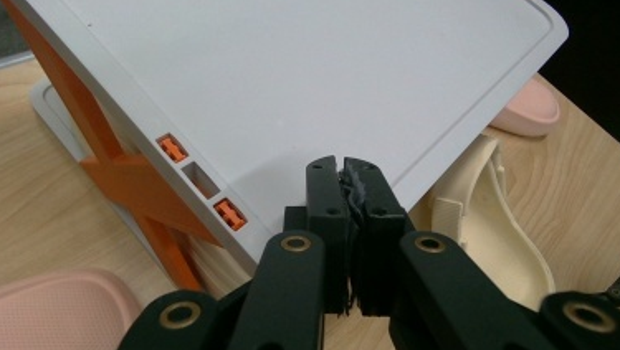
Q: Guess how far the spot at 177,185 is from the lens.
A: It's 10.5 centimeters away.
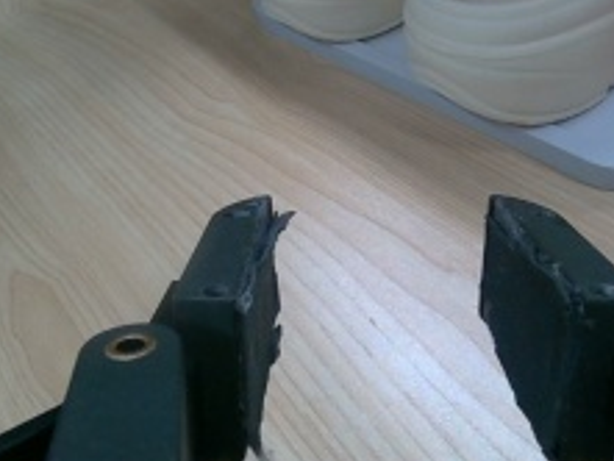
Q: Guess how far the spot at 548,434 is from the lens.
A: It's 7.9 centimeters away.
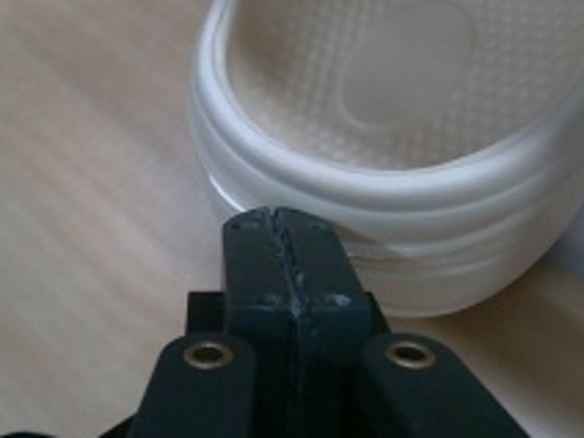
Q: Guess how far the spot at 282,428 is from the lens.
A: It's 8.2 centimeters away.
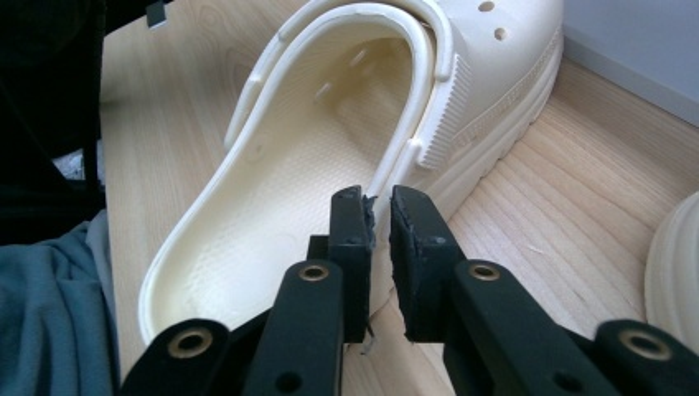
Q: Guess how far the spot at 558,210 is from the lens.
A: It's 17.2 centimeters away.
